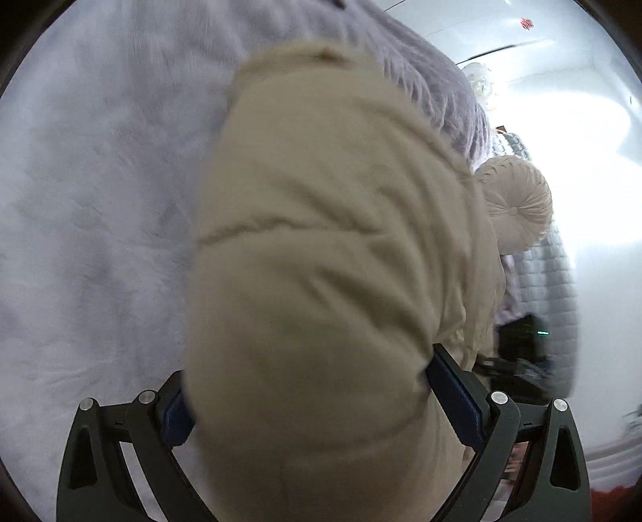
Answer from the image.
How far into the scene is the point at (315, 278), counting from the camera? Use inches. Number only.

2.6

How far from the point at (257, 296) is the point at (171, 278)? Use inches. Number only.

2.8

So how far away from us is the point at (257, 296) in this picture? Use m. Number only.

0.065

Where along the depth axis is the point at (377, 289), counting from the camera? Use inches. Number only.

2.8

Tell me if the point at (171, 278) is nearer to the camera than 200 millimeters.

yes

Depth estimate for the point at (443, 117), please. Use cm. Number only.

49.3

